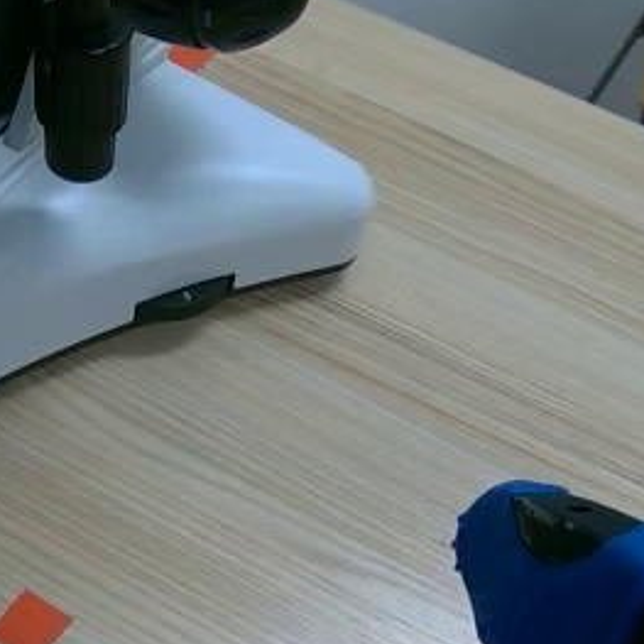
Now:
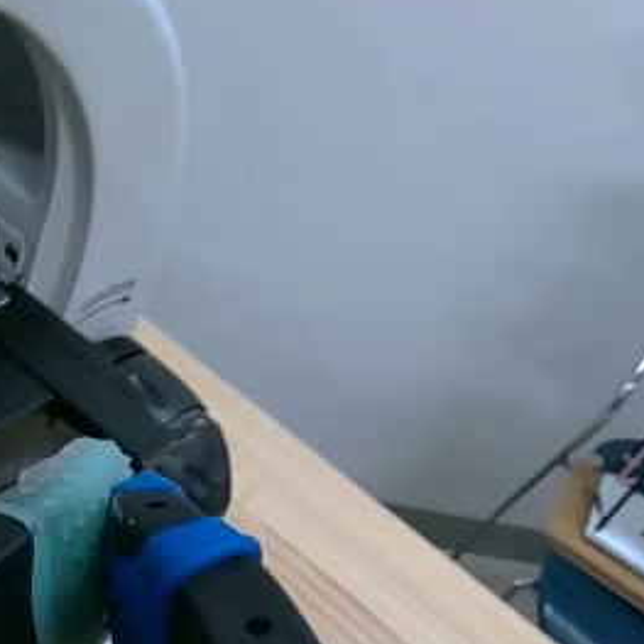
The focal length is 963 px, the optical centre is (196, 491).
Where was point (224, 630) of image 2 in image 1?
on the gripper
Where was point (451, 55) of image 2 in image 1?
out of view
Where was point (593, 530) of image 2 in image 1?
out of view
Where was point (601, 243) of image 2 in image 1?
out of view
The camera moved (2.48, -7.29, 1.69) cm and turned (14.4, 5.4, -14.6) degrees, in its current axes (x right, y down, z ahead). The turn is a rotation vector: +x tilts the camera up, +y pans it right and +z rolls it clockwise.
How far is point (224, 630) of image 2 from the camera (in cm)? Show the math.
Match in image 1: it moves with the camera, so can't triangulate
Depth by eye: about 9.2 cm
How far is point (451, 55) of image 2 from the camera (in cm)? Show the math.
Match in image 1: out of view, so can't triangulate
Depth by eye: about 105.6 cm
